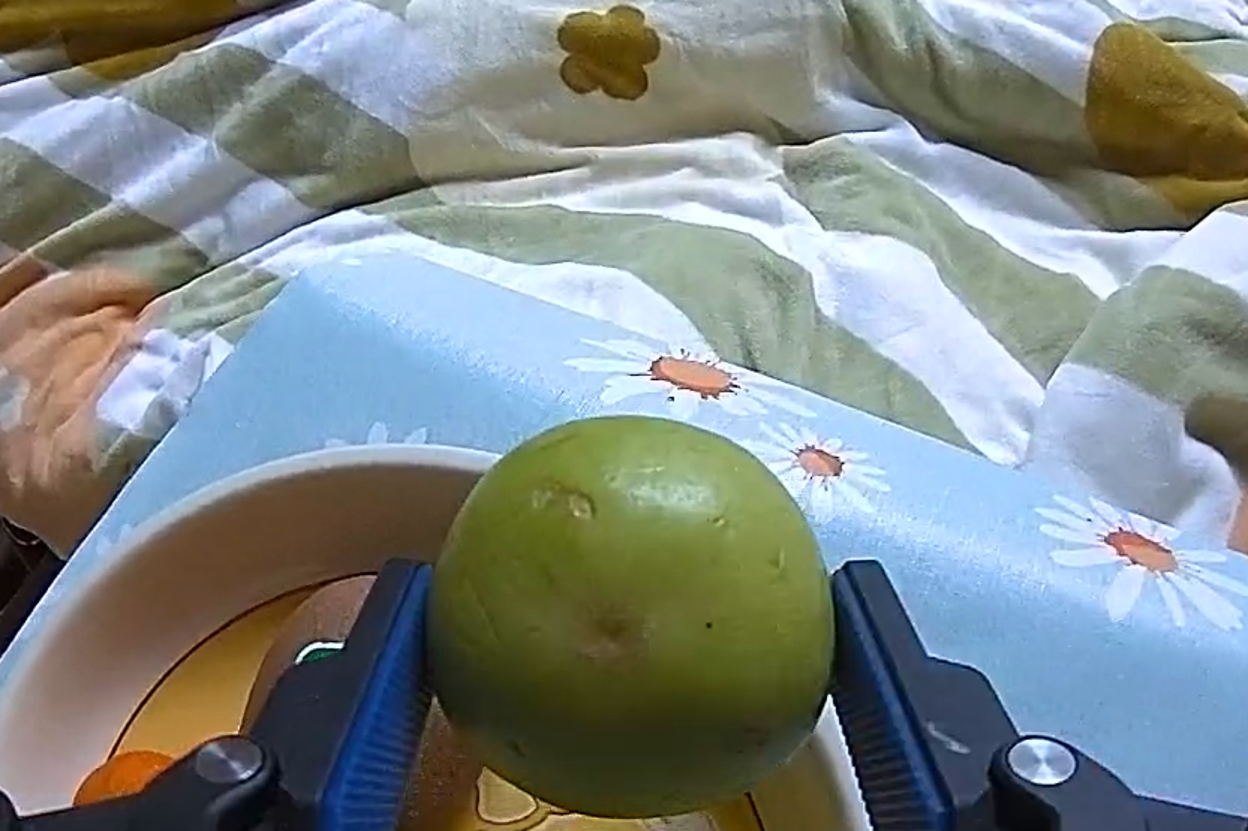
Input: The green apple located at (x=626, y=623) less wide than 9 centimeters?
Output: Yep.
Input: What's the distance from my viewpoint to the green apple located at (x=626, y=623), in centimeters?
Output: Roughly 9.3 centimeters.
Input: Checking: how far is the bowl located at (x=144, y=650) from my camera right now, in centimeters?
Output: 19.2 centimeters.
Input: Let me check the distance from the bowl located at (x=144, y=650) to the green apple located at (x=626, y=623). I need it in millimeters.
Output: approx 158 millimeters
